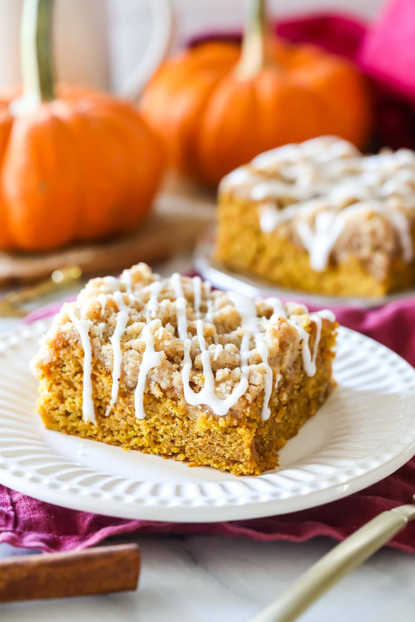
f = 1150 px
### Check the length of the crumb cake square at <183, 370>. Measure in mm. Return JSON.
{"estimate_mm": 85}

